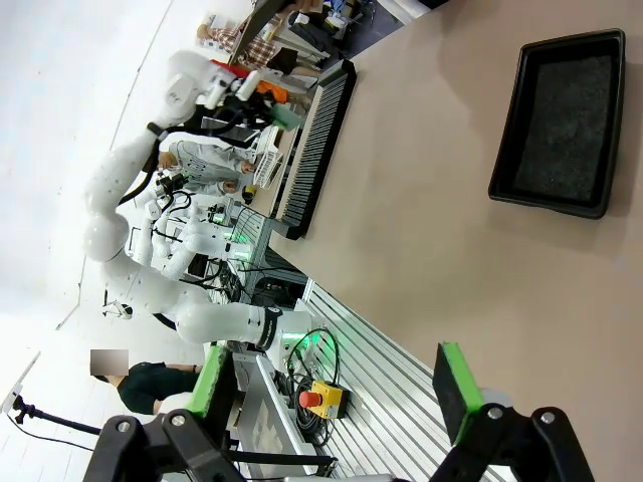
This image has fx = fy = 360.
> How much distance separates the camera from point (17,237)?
4.110 m
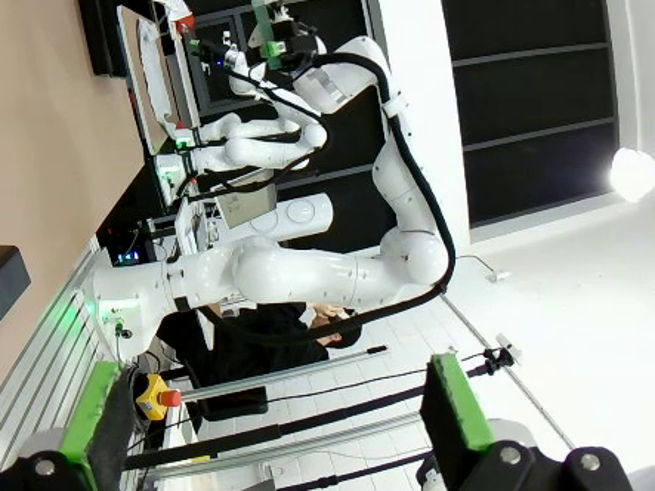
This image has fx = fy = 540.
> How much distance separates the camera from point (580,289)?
4.545 m
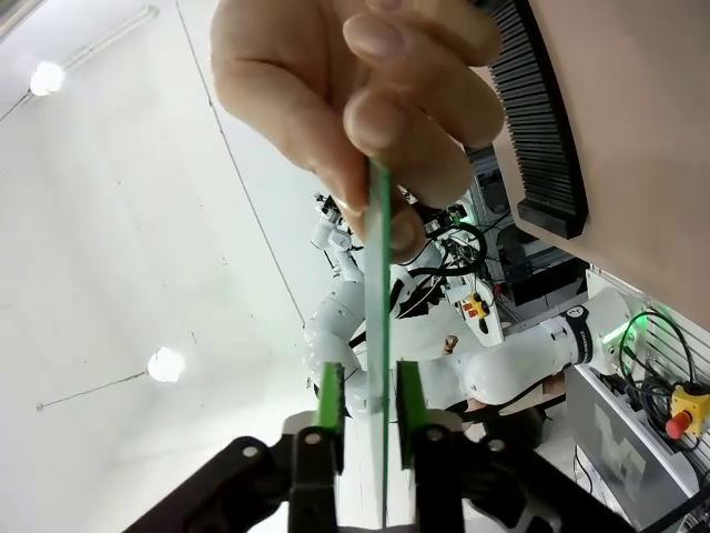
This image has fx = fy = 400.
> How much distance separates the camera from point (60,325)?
4.275 m
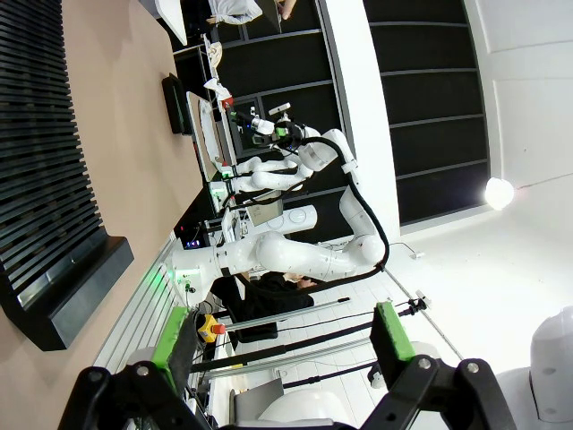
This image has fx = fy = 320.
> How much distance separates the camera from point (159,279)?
0.888 m
